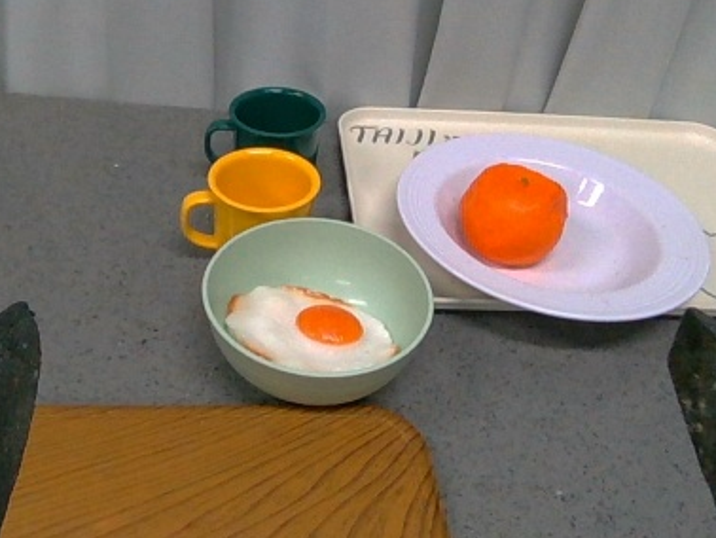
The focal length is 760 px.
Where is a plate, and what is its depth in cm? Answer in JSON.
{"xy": [627, 258], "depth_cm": 56.8}
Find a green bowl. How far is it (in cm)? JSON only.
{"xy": [338, 258], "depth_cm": 49.5}
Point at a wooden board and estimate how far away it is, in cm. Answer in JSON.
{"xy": [239, 521], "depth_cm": 36.2}
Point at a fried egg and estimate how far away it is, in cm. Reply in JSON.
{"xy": [304, 328], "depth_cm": 45.4}
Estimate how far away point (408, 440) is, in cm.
40.9
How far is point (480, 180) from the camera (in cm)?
55.2
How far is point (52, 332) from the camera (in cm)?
47.9
